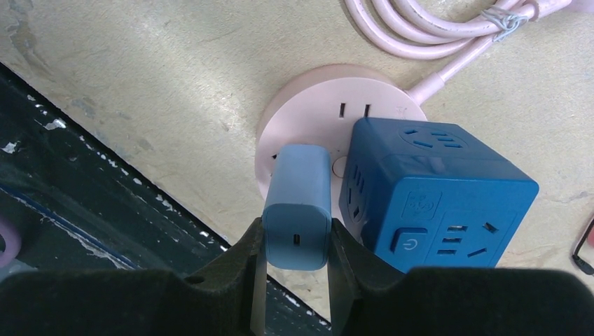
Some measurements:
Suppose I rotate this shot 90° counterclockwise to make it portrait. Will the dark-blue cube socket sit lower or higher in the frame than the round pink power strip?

higher

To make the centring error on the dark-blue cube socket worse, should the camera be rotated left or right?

left

